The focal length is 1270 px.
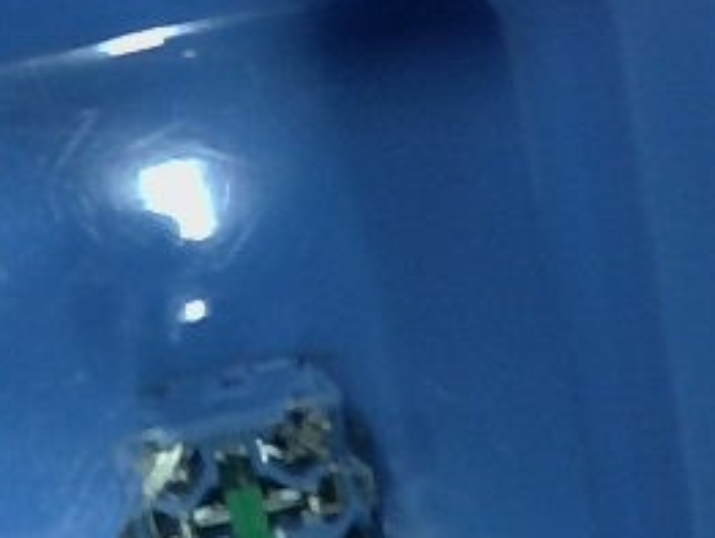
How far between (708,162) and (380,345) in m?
0.06

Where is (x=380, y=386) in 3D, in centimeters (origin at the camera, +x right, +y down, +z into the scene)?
(0.4, 1.8, 19.3)

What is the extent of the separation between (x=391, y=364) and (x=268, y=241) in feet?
0.09

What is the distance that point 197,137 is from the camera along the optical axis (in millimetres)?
184

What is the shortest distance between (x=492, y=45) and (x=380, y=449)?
2.46 inches

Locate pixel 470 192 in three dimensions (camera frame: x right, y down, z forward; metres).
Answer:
(0.016, -0.011, 0.186)

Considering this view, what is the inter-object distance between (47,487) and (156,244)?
43mm

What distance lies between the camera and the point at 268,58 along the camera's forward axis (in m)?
0.18

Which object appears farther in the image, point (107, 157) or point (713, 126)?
point (107, 157)

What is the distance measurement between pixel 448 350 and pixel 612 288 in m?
0.03

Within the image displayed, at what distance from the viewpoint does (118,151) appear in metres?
0.18

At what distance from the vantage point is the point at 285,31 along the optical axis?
0.18m

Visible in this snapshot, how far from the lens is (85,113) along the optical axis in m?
0.18

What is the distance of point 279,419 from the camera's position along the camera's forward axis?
186 mm

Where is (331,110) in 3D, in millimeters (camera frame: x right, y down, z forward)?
(-4, -22, 183)

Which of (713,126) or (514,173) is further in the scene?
(514,173)

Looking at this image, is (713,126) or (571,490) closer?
(713,126)

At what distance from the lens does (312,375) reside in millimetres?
190

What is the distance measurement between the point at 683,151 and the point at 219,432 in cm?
7.6

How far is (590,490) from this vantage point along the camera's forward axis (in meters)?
0.20

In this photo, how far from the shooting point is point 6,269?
188 millimetres
